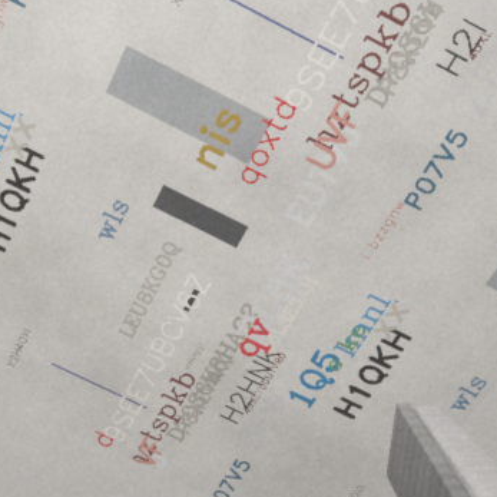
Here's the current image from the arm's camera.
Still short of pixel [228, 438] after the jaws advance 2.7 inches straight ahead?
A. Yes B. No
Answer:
A
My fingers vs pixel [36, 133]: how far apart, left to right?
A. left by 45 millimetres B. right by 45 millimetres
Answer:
A
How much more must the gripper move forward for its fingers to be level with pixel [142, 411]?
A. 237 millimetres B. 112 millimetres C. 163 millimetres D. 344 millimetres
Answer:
B
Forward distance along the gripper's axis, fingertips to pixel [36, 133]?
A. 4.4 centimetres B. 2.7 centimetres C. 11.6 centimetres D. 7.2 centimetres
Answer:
C
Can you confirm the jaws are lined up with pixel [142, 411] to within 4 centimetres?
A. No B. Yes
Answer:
A
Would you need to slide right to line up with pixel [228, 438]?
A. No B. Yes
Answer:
B
